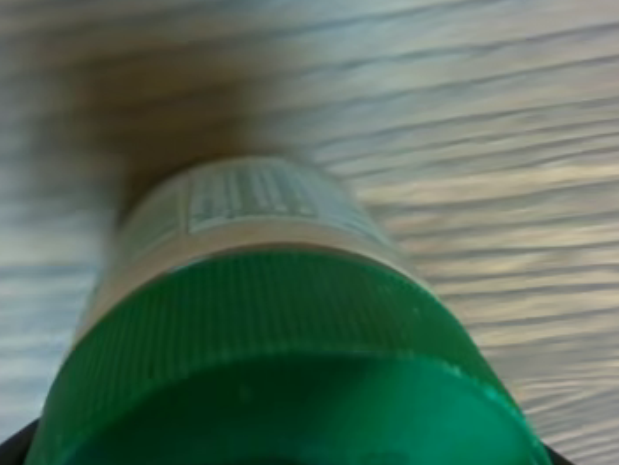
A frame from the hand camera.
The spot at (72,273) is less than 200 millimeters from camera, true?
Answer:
Yes
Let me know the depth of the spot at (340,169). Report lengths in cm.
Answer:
14 centimeters
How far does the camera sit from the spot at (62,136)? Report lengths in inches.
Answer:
5 inches
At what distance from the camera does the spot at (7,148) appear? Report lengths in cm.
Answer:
12 centimeters
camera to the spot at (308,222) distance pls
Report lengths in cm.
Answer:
9 centimeters
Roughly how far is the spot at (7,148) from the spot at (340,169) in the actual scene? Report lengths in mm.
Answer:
75 millimeters
